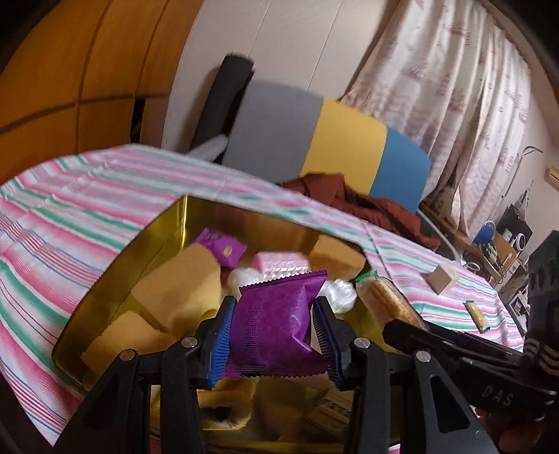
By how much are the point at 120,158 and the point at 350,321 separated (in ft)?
2.008

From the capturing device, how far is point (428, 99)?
2.724 feet

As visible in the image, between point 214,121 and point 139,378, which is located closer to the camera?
point 139,378

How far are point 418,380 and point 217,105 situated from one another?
3.819 ft

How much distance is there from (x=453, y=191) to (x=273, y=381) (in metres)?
1.559

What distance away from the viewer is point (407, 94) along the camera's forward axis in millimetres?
857

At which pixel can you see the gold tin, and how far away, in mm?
(164, 224), 237 mm

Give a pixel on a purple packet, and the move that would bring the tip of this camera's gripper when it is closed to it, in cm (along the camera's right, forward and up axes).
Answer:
[276, 321], offset (0.1, -4.3, 0.2)

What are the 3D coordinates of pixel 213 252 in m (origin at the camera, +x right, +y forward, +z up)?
(-0.070, 0.240, -0.009)

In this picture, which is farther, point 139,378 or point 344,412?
point 344,412

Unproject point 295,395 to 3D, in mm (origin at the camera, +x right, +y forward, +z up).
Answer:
(18, 153, -132)

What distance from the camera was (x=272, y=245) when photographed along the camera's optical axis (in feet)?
1.031

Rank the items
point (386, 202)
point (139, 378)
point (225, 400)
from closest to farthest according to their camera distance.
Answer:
point (139, 378) → point (225, 400) → point (386, 202)

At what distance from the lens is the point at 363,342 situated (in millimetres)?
73

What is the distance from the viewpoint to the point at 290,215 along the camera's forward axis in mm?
405

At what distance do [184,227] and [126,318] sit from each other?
7.35 inches

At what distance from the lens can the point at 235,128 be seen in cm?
88.1

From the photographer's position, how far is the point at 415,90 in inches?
32.58

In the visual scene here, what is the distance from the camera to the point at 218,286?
18.8 cm
